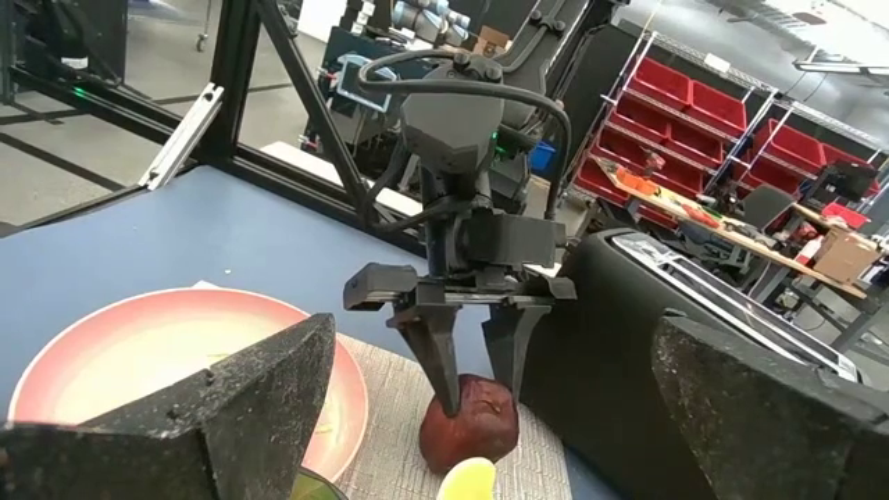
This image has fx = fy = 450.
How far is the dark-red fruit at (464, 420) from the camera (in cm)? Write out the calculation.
Actual size ≈ 6.8 cm
Opposite edges: (420, 431), (516, 409)
Size in the image = √((516 - 420)² + (431 - 409)²) = 98 px
Distance = focal length × actual size / size in the image = 450 × 6.8 / 98 = 31.2 cm
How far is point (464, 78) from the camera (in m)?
0.327
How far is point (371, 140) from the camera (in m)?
2.774
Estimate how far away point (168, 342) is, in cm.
31.1
